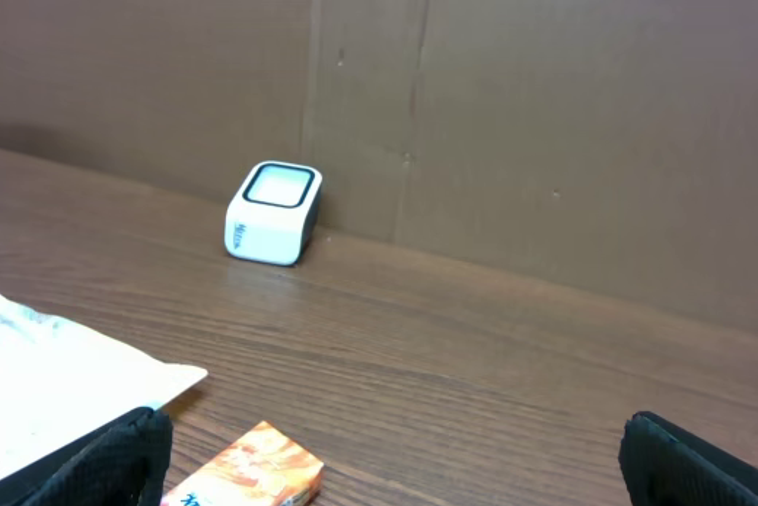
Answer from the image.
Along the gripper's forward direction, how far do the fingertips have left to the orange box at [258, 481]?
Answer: 11.2 centimeters
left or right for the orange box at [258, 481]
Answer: Left
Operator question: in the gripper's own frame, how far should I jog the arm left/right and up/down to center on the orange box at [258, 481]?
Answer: 7.7 centimeters left, 14.7 centimeters down
